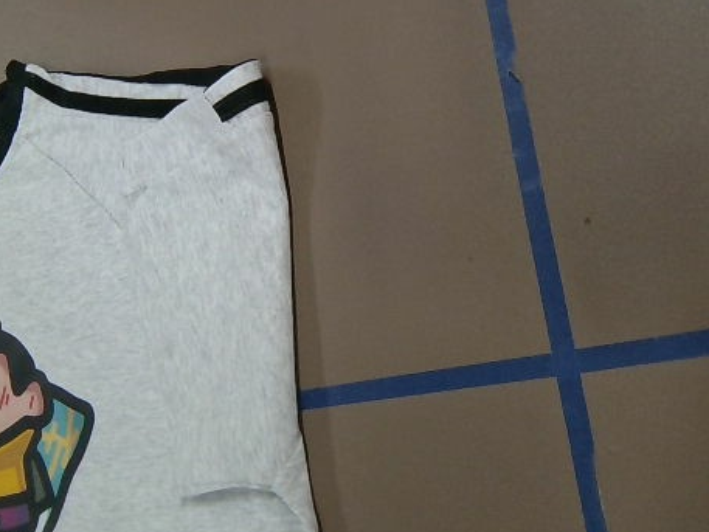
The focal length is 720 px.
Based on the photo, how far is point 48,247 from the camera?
1.537 feet

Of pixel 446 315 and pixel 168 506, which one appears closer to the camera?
pixel 446 315

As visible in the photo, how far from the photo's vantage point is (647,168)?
0.294 m

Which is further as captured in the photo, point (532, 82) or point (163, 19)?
point (163, 19)

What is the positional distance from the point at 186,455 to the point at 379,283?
5.52 inches

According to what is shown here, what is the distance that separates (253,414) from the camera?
0.361 meters

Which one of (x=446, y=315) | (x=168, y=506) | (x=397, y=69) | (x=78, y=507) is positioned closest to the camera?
(x=446, y=315)

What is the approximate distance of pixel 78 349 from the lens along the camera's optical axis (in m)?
0.447

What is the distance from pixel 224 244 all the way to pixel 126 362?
99 mm

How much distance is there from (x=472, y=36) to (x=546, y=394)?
0.554ft

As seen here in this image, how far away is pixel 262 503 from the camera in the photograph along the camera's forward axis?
1.215 ft

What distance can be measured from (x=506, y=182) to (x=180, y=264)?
0.192m

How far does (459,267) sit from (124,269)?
212 mm

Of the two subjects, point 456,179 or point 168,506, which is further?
point 168,506

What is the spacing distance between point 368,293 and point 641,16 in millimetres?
176

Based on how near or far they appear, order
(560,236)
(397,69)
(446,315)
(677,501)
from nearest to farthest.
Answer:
1. (677,501)
2. (560,236)
3. (446,315)
4. (397,69)

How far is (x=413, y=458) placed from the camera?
336 mm

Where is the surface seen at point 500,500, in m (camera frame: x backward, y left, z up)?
(-0.315, -0.063, -0.101)

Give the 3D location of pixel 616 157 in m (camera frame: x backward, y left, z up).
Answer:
(-0.300, -0.111, 0.046)

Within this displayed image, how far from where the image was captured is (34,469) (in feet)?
1.504

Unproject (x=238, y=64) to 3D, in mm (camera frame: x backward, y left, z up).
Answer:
(-406, 67, 115)

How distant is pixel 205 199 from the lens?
1.322 feet

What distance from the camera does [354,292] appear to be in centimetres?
35.8
